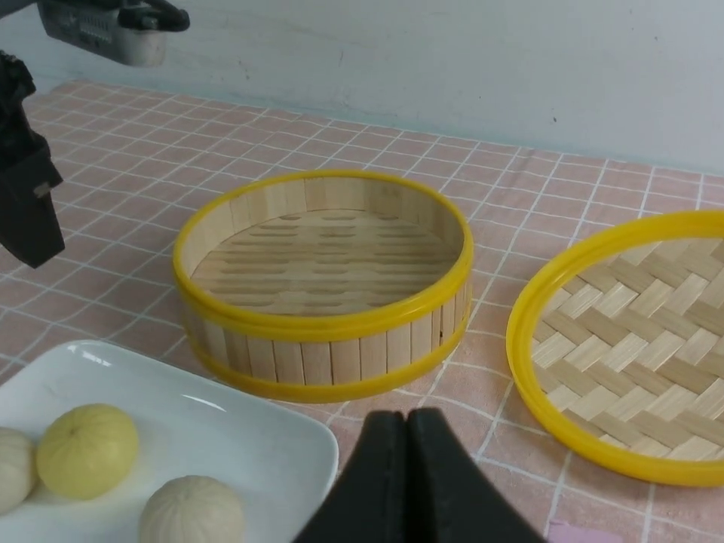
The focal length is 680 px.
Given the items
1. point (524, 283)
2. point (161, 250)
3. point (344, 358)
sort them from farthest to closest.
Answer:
point (161, 250) → point (524, 283) → point (344, 358)

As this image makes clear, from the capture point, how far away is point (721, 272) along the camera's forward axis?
18.75 inches

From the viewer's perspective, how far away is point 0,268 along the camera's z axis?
2.053 ft

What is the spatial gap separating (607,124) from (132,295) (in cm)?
52.6

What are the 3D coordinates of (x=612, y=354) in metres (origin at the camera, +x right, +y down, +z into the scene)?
(0.172, 0.058, 0.469)

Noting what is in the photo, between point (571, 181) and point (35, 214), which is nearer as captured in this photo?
point (35, 214)

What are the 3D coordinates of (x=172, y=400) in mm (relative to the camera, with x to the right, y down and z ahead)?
(-127, 87, 460)

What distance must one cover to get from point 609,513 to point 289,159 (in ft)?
1.78

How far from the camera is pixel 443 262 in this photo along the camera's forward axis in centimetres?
52.6

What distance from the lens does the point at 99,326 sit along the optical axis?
0.54m

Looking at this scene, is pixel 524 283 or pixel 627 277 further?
pixel 524 283

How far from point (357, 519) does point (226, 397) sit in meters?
0.38

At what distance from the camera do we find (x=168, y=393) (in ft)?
1.52

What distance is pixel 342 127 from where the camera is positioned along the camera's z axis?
34.30 inches

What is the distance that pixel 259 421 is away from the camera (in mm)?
428

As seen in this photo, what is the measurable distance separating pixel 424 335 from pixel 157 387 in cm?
18.6

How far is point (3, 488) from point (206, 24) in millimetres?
704

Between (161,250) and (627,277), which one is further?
(161,250)

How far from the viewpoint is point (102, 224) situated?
26.95 inches

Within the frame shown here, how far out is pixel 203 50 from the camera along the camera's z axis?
952mm

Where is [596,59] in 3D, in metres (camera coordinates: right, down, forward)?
(0.247, -0.223, 0.723)

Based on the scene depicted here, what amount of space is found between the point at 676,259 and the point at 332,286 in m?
0.25

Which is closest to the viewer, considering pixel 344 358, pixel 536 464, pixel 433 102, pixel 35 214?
pixel 35 214
